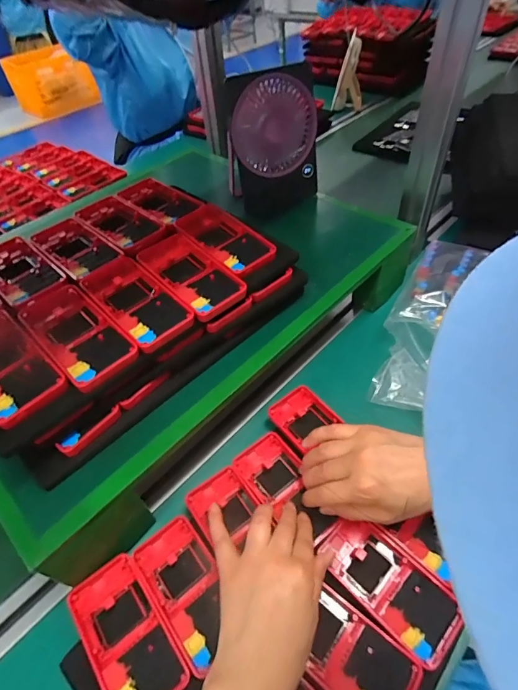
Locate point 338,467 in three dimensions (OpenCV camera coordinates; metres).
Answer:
(0.074, 0.115, 0.376)

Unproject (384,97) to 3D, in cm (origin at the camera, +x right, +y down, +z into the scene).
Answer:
(42.4, -83.4, 134.9)

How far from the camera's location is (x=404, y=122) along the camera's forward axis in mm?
1130

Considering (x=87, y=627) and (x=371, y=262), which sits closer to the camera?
(x=87, y=627)

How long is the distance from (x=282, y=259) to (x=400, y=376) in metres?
0.208

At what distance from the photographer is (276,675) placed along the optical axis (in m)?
0.273

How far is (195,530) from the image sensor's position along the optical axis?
1.307ft

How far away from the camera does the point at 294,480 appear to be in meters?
0.437

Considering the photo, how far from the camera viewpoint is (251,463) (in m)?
0.450

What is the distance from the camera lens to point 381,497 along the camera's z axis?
34.6 cm

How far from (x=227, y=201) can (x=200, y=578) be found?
674 mm

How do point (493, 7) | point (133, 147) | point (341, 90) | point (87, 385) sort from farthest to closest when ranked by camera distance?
point (493, 7) > point (133, 147) > point (341, 90) > point (87, 385)

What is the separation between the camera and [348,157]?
1032 mm

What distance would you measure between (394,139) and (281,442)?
921 mm

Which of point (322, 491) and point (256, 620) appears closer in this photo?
point (256, 620)

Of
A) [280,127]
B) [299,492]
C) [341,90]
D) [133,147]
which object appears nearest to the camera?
[299,492]

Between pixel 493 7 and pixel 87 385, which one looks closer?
pixel 87 385

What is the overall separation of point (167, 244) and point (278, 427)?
0.813 ft

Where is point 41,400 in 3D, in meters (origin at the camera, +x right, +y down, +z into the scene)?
(-0.180, 0.046, 0.331)

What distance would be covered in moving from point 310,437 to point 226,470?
0.335ft

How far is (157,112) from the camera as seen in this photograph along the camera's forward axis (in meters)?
1.237

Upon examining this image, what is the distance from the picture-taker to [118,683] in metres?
0.326

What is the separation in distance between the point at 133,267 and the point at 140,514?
25.6 centimetres
